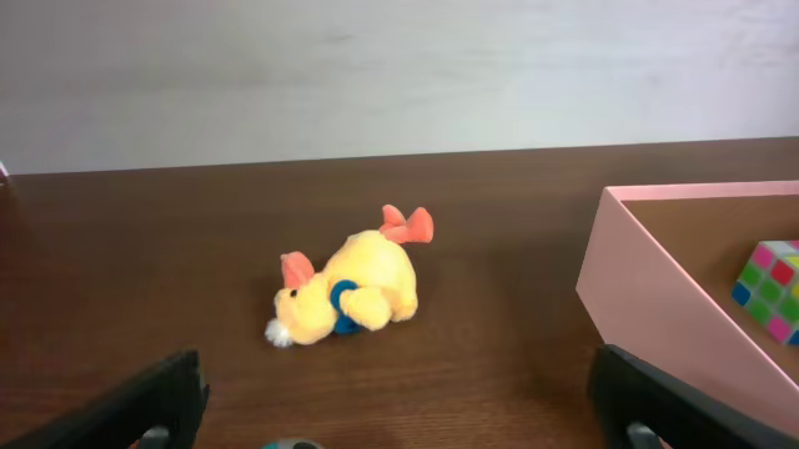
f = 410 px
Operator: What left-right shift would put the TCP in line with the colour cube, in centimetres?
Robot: 28.4 to the right
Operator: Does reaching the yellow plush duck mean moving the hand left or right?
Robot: left
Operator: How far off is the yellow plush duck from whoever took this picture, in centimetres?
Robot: 29.8
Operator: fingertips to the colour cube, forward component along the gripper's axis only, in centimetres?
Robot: 18.9
